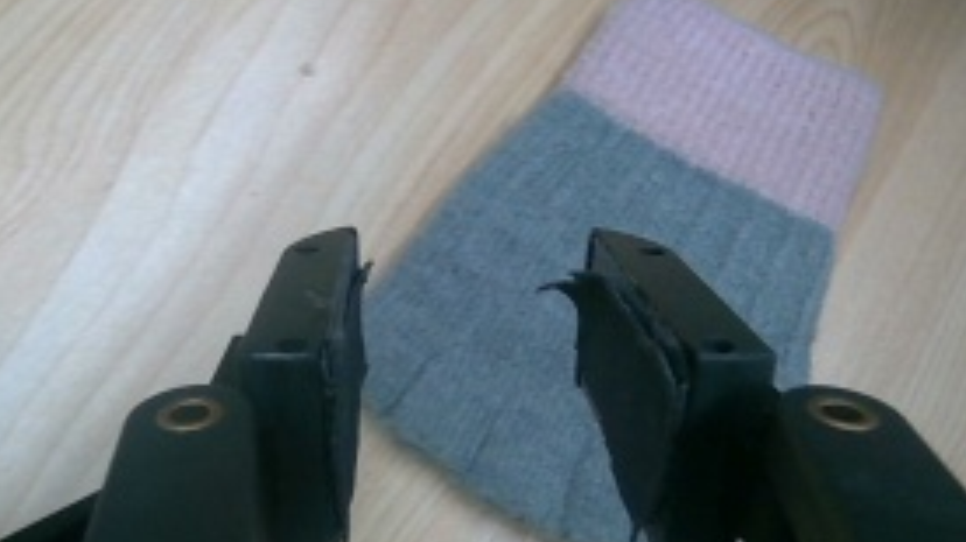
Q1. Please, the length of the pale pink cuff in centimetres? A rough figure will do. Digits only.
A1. 8

